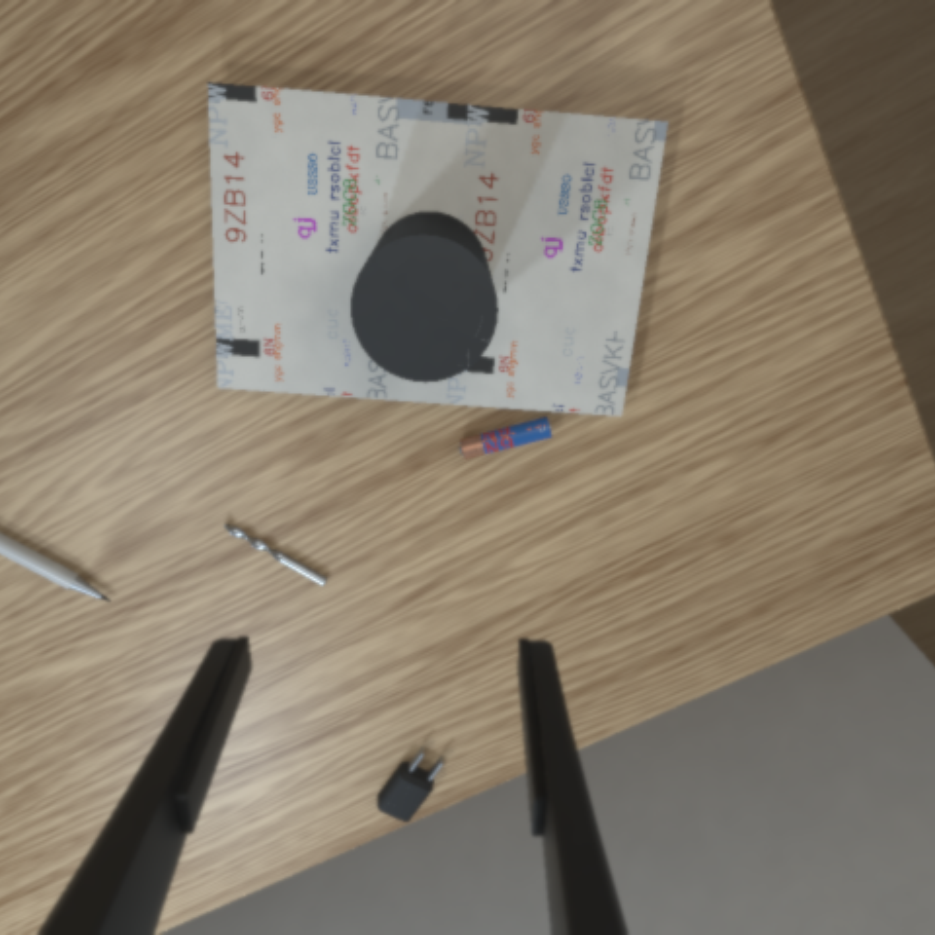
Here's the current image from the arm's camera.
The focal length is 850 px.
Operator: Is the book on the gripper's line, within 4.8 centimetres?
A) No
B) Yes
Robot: B
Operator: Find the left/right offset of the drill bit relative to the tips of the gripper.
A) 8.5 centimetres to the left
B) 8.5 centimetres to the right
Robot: A
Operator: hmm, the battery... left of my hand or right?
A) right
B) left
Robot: A
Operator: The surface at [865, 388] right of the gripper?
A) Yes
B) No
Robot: A
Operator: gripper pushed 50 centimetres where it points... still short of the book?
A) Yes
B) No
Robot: B
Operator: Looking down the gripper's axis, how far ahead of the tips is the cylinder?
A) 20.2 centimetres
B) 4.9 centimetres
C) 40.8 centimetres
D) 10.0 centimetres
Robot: A
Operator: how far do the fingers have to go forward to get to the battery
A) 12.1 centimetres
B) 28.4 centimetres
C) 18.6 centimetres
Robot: B
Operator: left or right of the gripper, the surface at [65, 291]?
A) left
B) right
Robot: A
